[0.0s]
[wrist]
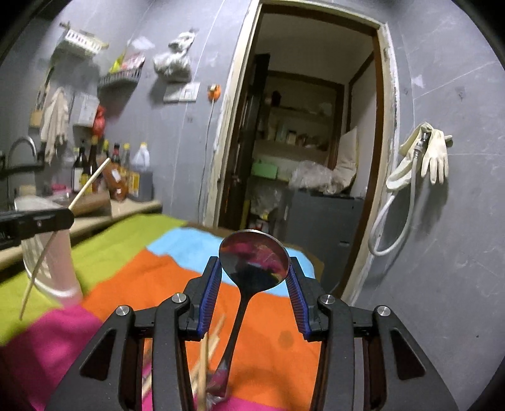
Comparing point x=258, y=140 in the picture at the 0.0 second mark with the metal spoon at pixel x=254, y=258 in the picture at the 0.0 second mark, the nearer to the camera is the metal spoon at pixel x=254, y=258 in the picture at the 0.0 second mark.
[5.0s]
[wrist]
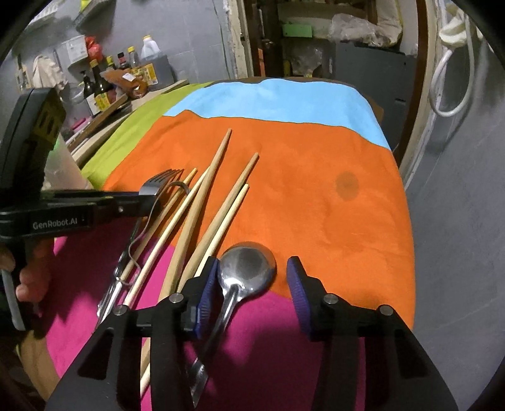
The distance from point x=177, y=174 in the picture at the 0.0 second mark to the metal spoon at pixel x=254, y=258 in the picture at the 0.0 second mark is 76.2 cm.
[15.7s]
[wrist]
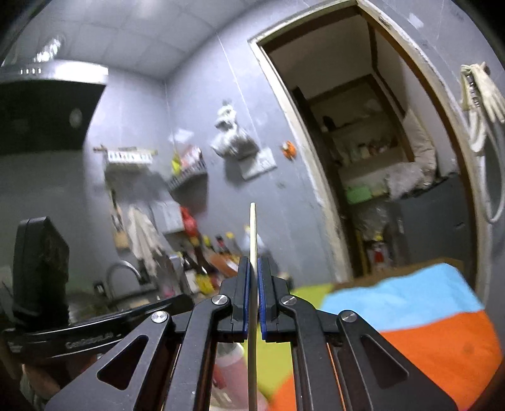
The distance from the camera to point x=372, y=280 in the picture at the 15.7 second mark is 41.9 cm.
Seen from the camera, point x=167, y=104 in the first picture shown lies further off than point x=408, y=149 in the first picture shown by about 19.4 cm.
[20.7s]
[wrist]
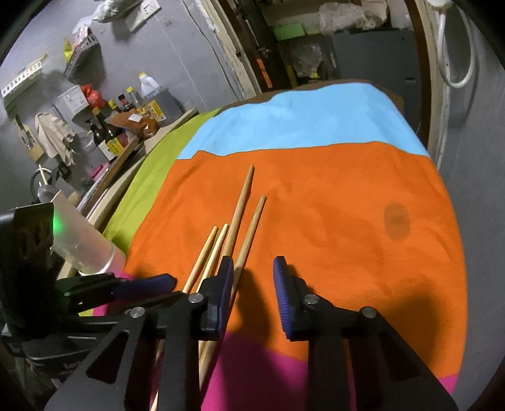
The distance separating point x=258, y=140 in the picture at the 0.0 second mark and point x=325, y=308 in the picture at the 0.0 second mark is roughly 203.4 cm.
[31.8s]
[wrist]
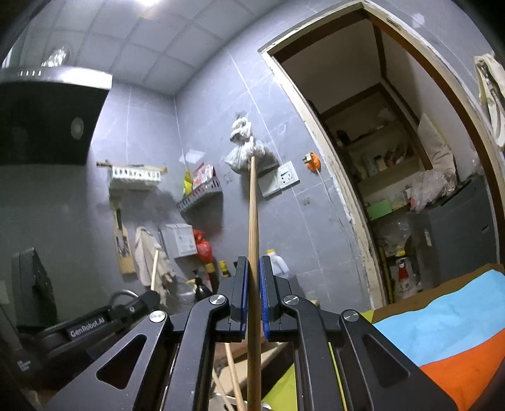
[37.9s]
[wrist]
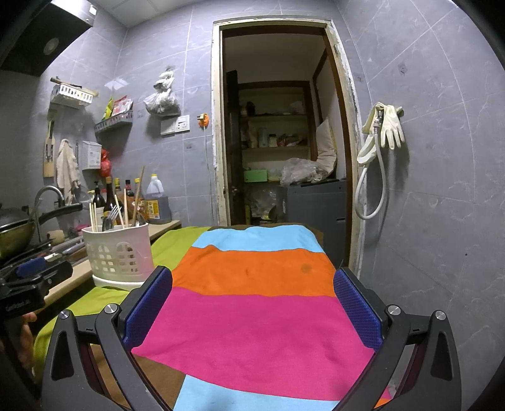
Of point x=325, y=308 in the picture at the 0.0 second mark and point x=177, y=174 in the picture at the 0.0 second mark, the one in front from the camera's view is point x=325, y=308 in the picture at the 0.0 second mark.
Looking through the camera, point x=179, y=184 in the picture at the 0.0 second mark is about 78.8 cm away.
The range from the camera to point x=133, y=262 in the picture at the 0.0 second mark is 30.4 cm.
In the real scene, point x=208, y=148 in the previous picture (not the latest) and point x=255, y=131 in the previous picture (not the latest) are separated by 31.3 cm, point to point.
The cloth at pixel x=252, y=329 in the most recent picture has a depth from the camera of 22.0 cm.
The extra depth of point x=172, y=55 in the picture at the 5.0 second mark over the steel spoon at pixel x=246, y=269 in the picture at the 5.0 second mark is 42.8 cm.
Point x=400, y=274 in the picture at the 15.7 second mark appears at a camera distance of 35.8 cm.
